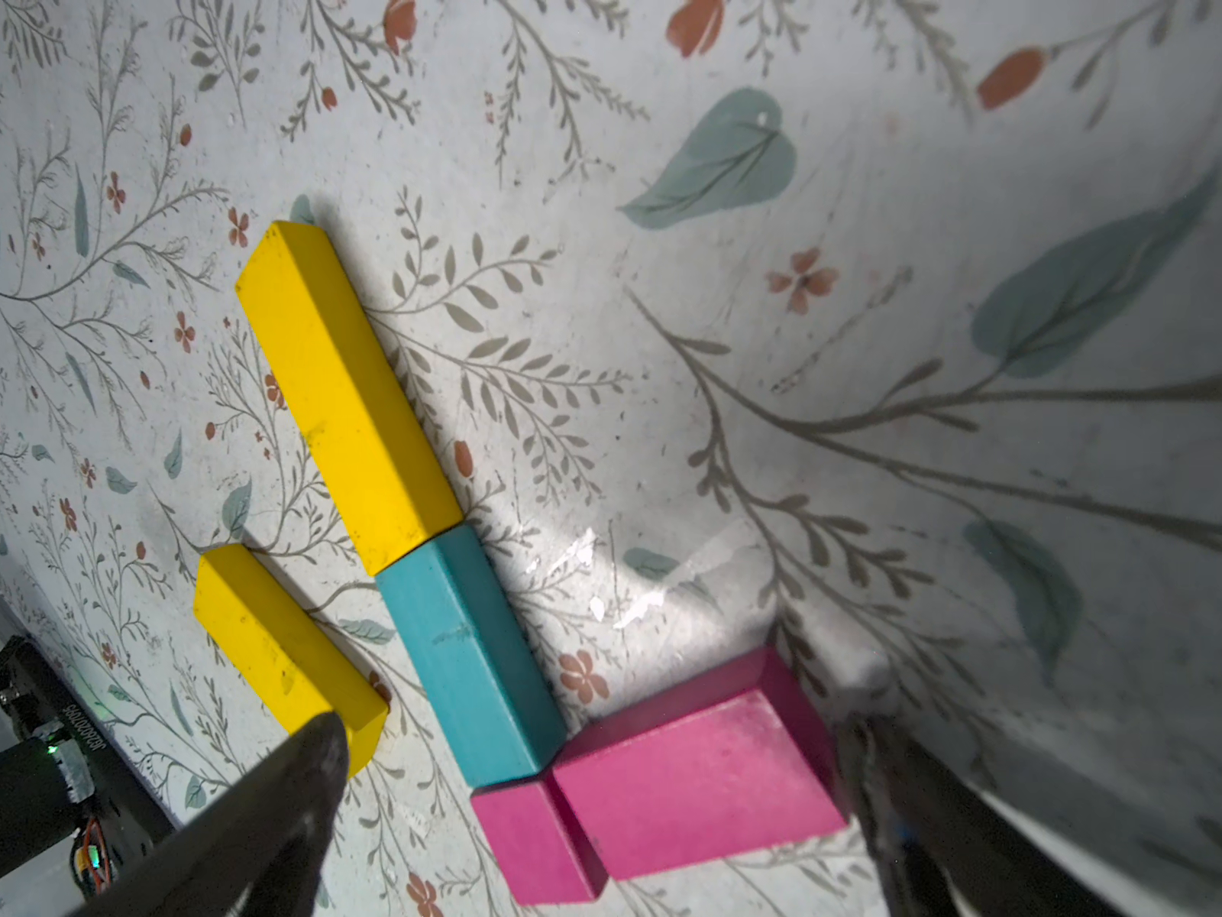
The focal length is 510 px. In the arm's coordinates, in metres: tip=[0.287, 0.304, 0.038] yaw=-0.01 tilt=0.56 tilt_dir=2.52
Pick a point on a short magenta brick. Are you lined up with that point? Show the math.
Short magenta brick: pixel (532, 841)
Going straight down, the gripper lands at: (669, 663)
Offset right in the picture: about -0.031 m
Offset up in the picture: about -0.047 m
Picture right, in the arm's axes = (cos(yaw), sin(yaw)) = (cos(-0.01), sin(-0.01)) = (1.000, -0.010)
Picture up, in the arm's axes = (-sin(yaw), cos(yaw)) = (0.010, 1.000)
Move = offset right * picture right + offset up * picture up = -0.031 * (1.000, -0.010) + (-0.047) * (0.010, 1.000) = (-0.031, -0.047) m
New position = tip + move = (0.287, 0.304) + (-0.031, -0.047) = (0.256, 0.257) m
Length of the move = sqrt((-0.031)^2 + (-0.047)^2) = 0.056 m
Lined up (within 0.02 m)? 0.056 >= 0.02, so no
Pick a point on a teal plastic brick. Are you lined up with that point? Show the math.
Teal plastic brick: pixel (469, 650)
Going straight down, the gripper lands at: (669, 663)
Offset right in the picture: about -0.048 m
Offset up in the picture: about -0.001 m
Picture right, in the arm's axes = (cos(yaw), sin(yaw)) = (cos(-0.01), sin(-0.01)) = (1.000, -0.010)
Picture up, in the arm's axes = (-sin(yaw), cos(yaw)) = (0.010, 1.000)
Move = offset right * picture right + offset up * picture up = -0.048 * (1.000, -0.010) + (-0.001) * (0.010, 1.000) = (-0.048, -0.001) m
New position = tip + move = (0.287, 0.304) + (-0.048, -0.001) = (0.239, 0.303) m
Length of the move = sqrt((-0.048)^2 + (-0.001)^2) = 0.048 m
Lined up (within 0.02 m)? 0.048 >= 0.02, so no
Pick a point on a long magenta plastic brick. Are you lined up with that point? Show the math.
Long magenta plastic brick: pixel (694, 782)
Going straight down, the gripper lands at: (669, 663)
Offset right in the picture: about 0.011 m
Offset up in the picture: about -0.015 m
Picture right, in the arm's axes = (cos(yaw), sin(yaw)) = (cos(-0.01), sin(-0.01)) = (1.000, -0.010)
Picture up, in the arm's axes = (-sin(yaw), cos(yaw)) = (0.010, 1.000)
Move = offset right * picture right + offset up * picture up = 0.011 * (1.000, -0.010) + (-0.015) * (0.010, 1.000) = (0.011, -0.015) m
New position = tip + move = (0.287, 0.304) + (0.011, -0.015) = (0.298, 0.289) m
Length of the move = sqrt(0.011^2 + (-0.015)^2) = 0.019 m
Lined up (within 0.02 m)? 0.019 < 0.02, so yes
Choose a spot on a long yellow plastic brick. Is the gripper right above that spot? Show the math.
Long yellow plastic brick: pixel (347, 398)
Going straight down, the gripper lands at: (669, 663)
Offset right in the picture: about -0.085 m
Offset up in the picture: about 0.056 m
Picture right, in the arm's axes = (cos(yaw), sin(yaw)) = (cos(-0.01), sin(-0.01)) = (1.000, -0.010)
Picture up, in the arm's axes = (-sin(yaw), cos(yaw)) = (0.010, 1.000)
Move = offset right * picture right + offset up * picture up = -0.085 * (1.000, -0.010) + 0.056 * (0.010, 1.000) = (-0.084, 0.057) m
New position = tip + move = (0.287, 0.304) + (-0.084, 0.057) = (0.203, 0.361) m
Length of the move = sqrt((-0.084)^2 + 0.057^2) = 0.102 m
Lined up (within 0.02 m)? 0.102 >= 0.02, so no
